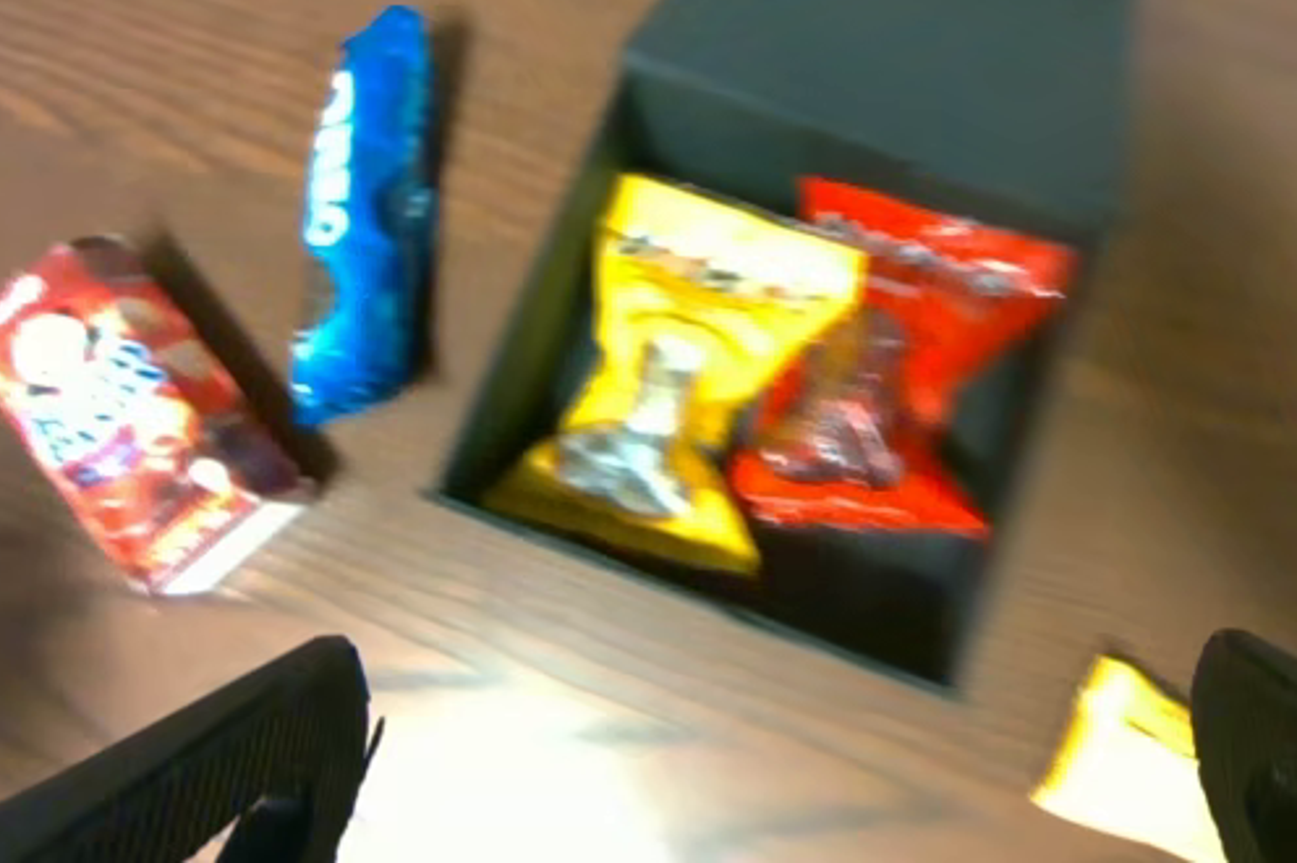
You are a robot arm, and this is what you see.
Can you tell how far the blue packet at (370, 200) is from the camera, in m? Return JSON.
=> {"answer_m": 0.357}
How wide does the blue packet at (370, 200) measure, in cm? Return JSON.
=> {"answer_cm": 5.4}
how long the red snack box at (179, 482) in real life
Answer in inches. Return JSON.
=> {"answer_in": 5.7}
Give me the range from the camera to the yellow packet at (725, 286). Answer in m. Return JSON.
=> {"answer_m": 0.338}
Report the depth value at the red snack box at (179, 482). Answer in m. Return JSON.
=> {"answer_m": 0.330}
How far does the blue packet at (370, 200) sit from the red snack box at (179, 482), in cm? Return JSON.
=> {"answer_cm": 13.5}
